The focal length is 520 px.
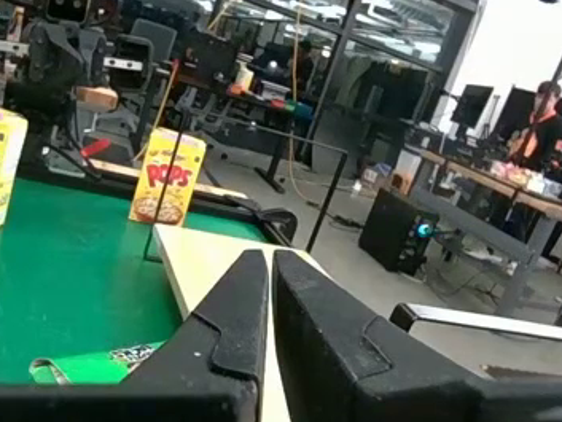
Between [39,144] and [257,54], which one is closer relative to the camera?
[39,144]

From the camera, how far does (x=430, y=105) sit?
5233 millimetres

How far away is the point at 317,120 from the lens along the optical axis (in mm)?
5063

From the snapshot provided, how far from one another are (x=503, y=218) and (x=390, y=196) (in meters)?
0.756

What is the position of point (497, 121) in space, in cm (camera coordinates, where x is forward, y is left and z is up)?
(399.5, -159.9, 66.7)

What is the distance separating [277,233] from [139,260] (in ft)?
0.895

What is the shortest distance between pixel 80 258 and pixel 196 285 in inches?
5.80

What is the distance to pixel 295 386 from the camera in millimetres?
88

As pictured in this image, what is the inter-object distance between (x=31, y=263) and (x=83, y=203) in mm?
215

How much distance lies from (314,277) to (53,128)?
69.4 centimetres

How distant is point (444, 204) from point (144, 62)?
3.497 metres

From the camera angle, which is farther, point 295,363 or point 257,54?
point 257,54

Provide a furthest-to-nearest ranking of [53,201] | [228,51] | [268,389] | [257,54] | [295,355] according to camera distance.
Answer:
[257,54]
[228,51]
[53,201]
[268,389]
[295,355]

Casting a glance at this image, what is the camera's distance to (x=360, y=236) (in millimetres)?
4016

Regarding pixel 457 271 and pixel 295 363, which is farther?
pixel 457 271

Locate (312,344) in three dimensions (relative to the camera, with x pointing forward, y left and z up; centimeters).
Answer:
(7.6, -0.4, -1.9)

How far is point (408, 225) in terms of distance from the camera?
3709 mm

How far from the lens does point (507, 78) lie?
4931 mm

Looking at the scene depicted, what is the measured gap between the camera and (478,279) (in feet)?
13.005

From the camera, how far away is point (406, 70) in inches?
201.21

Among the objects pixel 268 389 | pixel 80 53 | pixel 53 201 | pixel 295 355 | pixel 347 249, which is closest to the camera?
pixel 295 355

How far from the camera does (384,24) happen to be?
16.534 feet

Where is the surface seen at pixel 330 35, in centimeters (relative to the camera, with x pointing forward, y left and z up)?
(497.1, -46.2, 167.7)
